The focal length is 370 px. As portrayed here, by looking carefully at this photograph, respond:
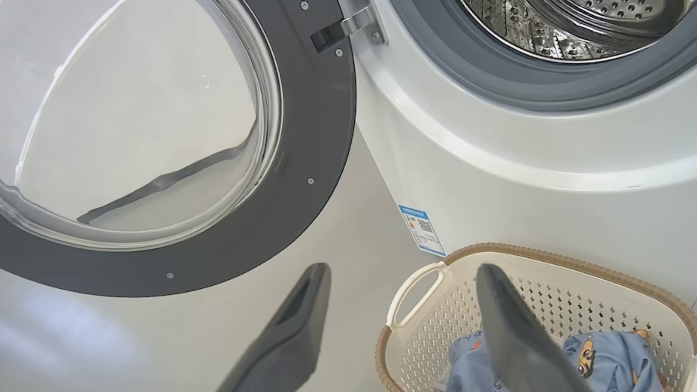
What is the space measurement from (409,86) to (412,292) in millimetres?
248

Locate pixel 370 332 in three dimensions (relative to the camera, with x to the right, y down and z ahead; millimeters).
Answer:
(34, 218, 576)

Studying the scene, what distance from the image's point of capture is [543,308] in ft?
1.387

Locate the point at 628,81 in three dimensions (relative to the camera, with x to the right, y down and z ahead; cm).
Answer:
(21.2, -8.8, 25.9)

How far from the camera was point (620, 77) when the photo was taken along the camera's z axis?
0.858ft

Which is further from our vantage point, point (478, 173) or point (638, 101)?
point (478, 173)

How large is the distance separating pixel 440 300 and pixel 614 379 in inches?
8.26

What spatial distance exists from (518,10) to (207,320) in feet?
2.586

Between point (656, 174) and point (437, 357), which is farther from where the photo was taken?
point (437, 357)

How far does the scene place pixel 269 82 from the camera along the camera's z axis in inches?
14.99

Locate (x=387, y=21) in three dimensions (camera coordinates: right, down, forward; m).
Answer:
(0.040, -0.178, 0.383)

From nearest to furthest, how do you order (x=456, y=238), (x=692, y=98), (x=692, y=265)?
1. (x=692, y=98)
2. (x=692, y=265)
3. (x=456, y=238)

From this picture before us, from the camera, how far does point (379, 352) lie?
0.385 metres

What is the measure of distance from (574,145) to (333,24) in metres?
0.268

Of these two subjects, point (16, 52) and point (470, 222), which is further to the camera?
point (470, 222)

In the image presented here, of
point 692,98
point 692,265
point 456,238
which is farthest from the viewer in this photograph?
point 456,238

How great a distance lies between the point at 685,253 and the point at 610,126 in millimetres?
132

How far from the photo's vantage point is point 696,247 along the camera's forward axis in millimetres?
273

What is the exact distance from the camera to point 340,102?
423mm

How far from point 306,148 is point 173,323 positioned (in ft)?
2.036

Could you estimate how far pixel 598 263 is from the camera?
0.363 metres

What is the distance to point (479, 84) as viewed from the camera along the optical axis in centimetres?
35.4

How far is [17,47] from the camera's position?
316 mm
